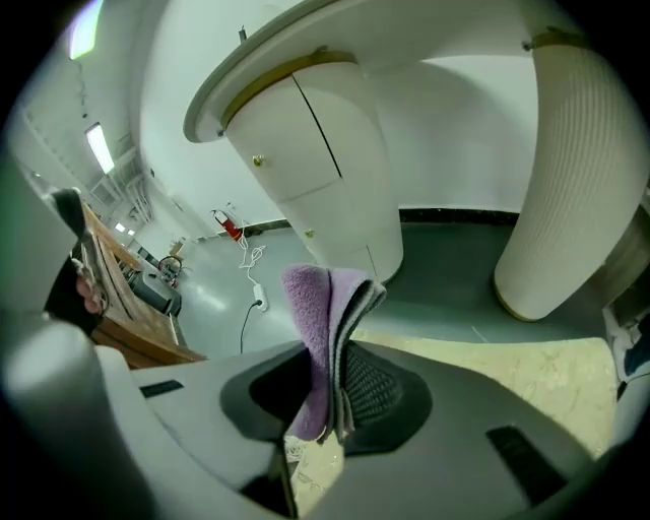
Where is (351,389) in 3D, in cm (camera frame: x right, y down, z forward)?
(1.8, 8.6, 8.7)

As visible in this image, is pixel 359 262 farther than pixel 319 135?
Yes

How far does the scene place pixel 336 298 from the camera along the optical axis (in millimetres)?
95

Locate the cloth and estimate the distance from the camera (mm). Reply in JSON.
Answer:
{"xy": [317, 315], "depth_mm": 91}

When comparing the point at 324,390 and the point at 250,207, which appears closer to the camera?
the point at 324,390

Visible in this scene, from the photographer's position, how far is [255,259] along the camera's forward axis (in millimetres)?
1261

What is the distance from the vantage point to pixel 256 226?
158.2cm

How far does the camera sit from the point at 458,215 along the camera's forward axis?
0.62 metres

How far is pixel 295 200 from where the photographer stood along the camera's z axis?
0.35 meters

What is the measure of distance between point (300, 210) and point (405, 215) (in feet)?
2.18

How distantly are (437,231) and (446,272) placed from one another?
0.26 metres

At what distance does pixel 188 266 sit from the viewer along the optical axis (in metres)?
2.28

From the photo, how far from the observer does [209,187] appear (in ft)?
4.54

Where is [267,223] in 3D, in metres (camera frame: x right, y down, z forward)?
(-0.588, -0.395, 1.460)

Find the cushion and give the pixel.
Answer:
[508,371]

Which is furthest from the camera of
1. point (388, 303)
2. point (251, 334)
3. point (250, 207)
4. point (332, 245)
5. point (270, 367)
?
point (250, 207)

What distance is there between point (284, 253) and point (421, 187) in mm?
958

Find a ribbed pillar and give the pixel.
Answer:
[579, 203]

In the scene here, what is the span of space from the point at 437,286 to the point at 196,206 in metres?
2.97

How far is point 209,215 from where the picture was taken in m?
1.91
